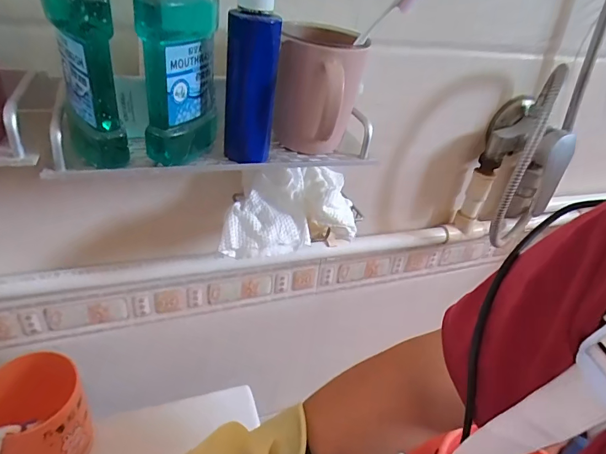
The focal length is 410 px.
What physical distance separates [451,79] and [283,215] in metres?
0.319

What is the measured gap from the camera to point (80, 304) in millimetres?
520

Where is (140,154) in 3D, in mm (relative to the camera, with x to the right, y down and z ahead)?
(-142, -63, 357)

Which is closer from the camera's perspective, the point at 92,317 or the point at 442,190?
the point at 92,317

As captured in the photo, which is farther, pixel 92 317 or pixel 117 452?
pixel 92 317

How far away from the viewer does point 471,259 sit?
0.770m

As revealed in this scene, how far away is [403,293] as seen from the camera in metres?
0.746

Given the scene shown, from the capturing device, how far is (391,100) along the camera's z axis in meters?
0.534

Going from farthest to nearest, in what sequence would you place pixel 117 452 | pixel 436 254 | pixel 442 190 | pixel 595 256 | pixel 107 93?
pixel 436 254
pixel 442 190
pixel 117 452
pixel 107 93
pixel 595 256

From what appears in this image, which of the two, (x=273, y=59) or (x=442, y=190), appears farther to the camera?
(x=442, y=190)

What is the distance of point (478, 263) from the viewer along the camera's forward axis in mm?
780

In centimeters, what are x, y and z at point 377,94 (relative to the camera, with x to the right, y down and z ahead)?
(9.5, -16.8, 51.6)

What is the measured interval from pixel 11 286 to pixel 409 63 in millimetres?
527

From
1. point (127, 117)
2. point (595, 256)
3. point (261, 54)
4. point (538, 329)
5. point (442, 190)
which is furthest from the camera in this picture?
point (442, 190)

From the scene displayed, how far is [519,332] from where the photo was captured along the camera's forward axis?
0.725 ft

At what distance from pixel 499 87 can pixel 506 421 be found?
0.515 metres

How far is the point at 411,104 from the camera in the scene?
1.792 feet

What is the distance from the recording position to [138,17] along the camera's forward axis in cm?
27.7

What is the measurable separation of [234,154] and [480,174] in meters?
0.405

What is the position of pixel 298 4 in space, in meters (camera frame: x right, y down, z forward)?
(-0.005, -0.206, 0.377)

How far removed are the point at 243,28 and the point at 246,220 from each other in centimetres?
18.7

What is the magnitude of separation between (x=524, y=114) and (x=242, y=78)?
469 mm

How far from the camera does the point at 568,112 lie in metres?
0.601
